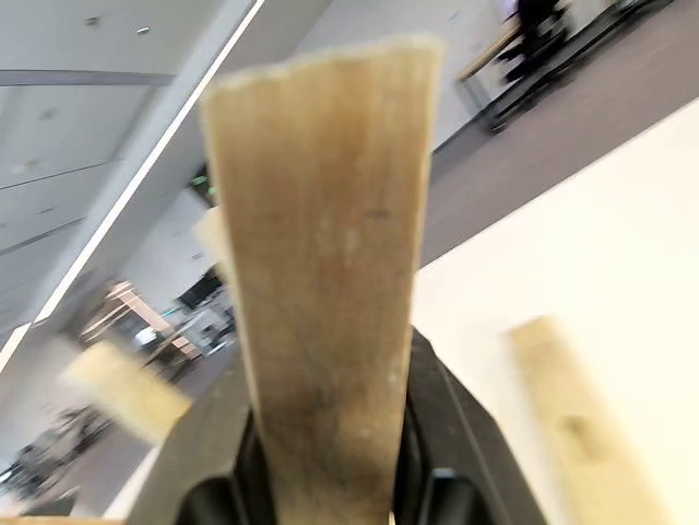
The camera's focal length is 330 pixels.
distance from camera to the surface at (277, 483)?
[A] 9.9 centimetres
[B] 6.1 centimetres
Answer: [B] 6.1 centimetres
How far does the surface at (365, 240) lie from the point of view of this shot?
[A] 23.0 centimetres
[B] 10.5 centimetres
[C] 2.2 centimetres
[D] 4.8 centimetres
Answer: [D] 4.8 centimetres
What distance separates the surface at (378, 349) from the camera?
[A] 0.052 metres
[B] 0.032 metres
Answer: [A] 0.052 metres
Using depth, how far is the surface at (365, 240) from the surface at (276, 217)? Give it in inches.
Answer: 0.5 inches
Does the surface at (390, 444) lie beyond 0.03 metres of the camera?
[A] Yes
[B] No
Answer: [A] Yes
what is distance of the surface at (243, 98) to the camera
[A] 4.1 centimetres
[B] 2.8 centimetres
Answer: [A] 4.1 centimetres
